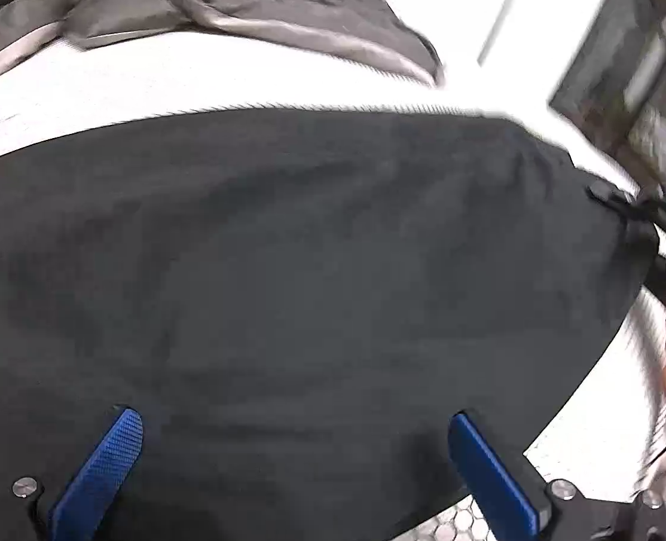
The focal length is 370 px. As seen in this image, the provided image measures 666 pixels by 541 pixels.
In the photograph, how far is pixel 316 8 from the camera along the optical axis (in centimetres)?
51.7

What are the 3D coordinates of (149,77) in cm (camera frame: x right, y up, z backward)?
(-21.4, 24.4, -36.7)

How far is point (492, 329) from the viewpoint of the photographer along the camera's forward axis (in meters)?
0.21

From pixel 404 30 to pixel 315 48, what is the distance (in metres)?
0.21

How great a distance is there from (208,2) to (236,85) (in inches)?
9.28

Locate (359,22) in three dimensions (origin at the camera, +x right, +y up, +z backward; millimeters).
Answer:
(55, 426, -527)

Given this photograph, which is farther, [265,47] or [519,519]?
[265,47]

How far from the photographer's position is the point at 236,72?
0.41 m

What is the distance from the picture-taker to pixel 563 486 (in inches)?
2.70

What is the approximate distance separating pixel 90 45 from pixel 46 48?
78 millimetres

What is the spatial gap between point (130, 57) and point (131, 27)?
3.43 inches

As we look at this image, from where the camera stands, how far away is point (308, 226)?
8.74 inches

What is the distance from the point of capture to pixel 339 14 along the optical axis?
52.8 centimetres

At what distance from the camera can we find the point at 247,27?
0.48 meters

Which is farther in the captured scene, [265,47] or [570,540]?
[265,47]

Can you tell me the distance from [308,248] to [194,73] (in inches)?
13.16

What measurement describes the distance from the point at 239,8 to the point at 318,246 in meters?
0.48

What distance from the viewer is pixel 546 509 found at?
6.2 centimetres

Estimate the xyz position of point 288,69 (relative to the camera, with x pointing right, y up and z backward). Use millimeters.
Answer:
(-54, 280, -453)

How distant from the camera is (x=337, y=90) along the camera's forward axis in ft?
1.46
